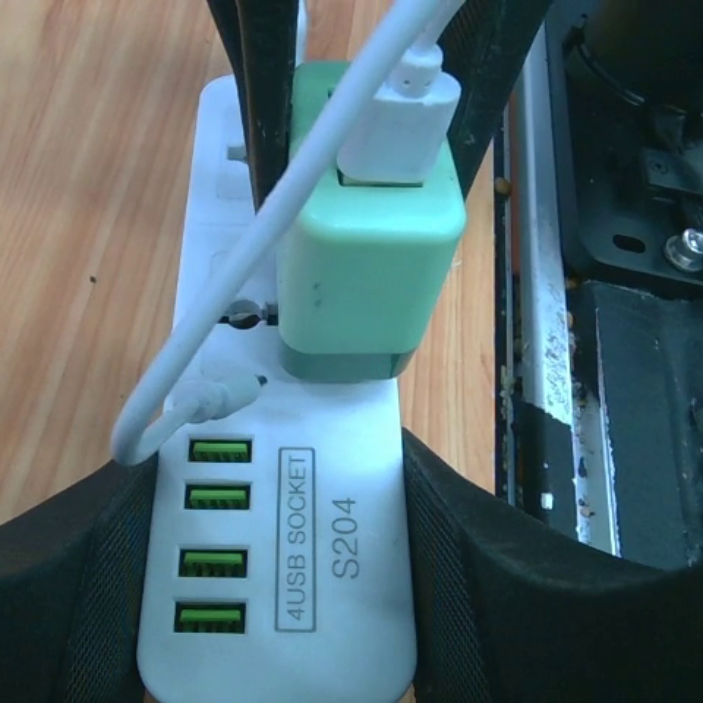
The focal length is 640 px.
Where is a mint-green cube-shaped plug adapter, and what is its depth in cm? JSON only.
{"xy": [365, 255], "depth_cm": 9.4}
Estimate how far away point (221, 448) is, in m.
0.124
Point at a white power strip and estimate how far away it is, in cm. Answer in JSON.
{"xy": [309, 618], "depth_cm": 11.0}
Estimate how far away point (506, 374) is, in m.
0.184
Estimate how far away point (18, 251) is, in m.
0.178
